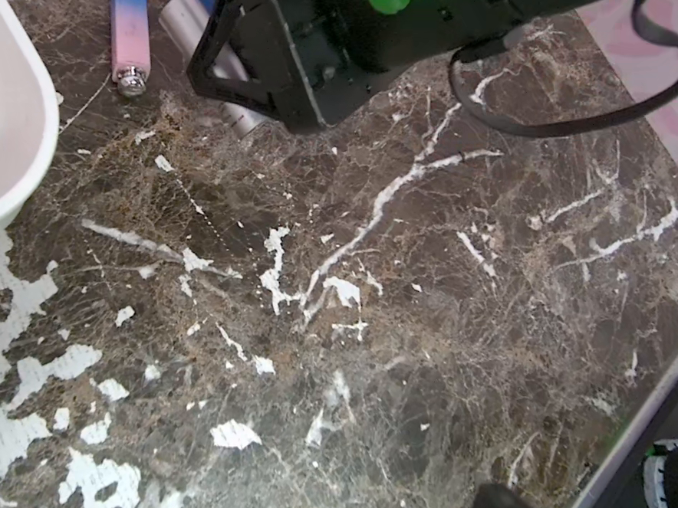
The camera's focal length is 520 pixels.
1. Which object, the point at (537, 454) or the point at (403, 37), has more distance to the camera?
point at (537, 454)
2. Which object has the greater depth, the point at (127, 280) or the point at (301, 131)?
point at (127, 280)
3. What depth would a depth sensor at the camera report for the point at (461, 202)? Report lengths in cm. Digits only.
40.4
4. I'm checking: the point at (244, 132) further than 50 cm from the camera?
No
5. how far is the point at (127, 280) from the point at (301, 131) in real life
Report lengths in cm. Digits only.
13.1
